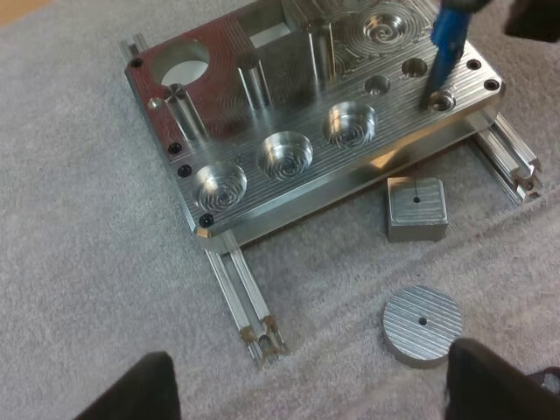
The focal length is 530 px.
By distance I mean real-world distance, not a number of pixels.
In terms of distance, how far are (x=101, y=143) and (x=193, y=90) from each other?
4.61 inches

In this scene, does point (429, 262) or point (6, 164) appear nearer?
point (429, 262)

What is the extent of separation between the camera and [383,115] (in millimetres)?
382

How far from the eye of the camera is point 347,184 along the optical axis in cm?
38.5

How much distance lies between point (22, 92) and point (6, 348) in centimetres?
25.3

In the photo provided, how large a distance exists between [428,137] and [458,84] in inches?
1.76

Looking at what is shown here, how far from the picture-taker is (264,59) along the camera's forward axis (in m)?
0.420

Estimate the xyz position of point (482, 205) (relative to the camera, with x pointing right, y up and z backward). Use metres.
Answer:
(0.144, 0.011, -0.403)

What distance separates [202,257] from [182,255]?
0.054 ft

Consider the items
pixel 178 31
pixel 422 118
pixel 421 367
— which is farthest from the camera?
pixel 178 31

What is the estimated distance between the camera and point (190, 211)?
1.207 feet

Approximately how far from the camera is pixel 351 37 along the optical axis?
0.418 m

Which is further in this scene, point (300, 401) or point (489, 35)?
point (489, 35)

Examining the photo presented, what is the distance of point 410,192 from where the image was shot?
15.12 inches

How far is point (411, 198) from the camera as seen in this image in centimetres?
38.2

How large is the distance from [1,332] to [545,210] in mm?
419

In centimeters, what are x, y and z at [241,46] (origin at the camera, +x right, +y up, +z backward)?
(-3.9, 13.9, -43.0)

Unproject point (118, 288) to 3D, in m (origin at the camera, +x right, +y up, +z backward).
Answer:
(-0.133, -0.053, -0.413)

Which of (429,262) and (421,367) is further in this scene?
(429,262)

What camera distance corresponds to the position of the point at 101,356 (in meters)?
0.391

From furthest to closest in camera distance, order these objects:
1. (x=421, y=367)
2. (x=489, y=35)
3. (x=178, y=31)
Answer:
(x=178, y=31)
(x=489, y=35)
(x=421, y=367)

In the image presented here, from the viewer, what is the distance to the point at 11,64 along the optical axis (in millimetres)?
538

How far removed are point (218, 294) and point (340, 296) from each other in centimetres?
9.2
